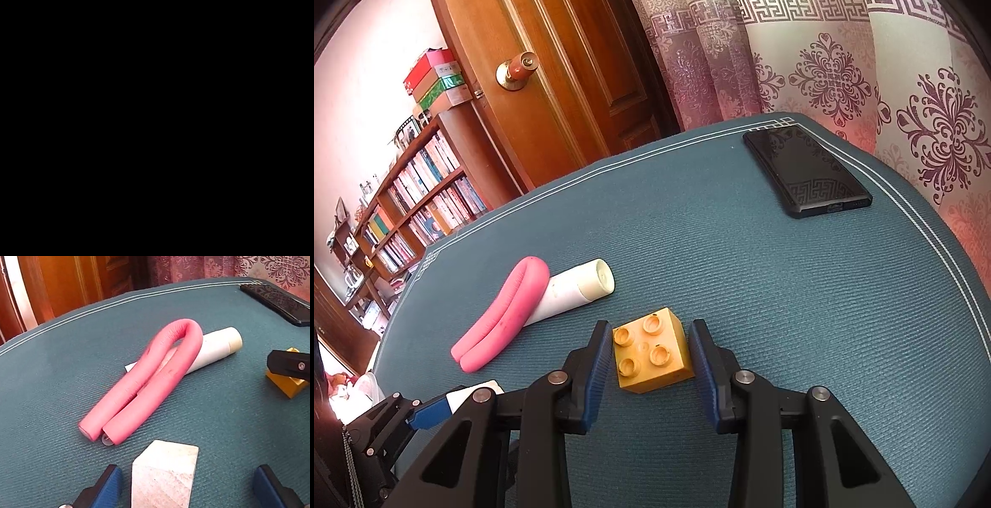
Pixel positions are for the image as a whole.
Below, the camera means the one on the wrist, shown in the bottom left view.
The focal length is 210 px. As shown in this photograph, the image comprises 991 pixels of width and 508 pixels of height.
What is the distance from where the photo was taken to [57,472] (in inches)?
4.83

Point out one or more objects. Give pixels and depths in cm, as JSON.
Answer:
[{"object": "brick", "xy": [291, 387], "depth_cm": 13.5}, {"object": "white tube", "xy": [218, 347], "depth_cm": 16.3}, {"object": "bent pink foam roller", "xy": [145, 382], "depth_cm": 14.3}, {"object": "white wooden block", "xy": [163, 486], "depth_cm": 8.8}, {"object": "teal table mat", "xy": [24, 419], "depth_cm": 16.6}]

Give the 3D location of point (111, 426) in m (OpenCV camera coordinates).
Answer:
(-0.027, 0.026, 0.122)

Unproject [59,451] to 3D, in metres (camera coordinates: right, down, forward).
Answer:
(-0.073, 0.048, 0.136)

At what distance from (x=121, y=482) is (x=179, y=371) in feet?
0.266

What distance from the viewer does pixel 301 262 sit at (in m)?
0.335

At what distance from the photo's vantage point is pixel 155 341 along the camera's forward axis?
15.5 centimetres

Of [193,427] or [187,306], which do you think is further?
[187,306]

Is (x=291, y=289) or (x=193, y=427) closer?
(x=193, y=427)

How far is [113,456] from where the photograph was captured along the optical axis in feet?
0.417

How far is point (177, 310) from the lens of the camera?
0.282m

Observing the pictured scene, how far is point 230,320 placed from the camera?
246mm

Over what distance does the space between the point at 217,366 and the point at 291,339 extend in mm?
116

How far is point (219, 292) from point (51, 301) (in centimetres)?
35.0

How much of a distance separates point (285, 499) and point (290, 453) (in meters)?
0.055

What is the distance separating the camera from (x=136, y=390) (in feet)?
0.458

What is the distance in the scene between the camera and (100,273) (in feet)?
1.850

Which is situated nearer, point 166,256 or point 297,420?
point 297,420
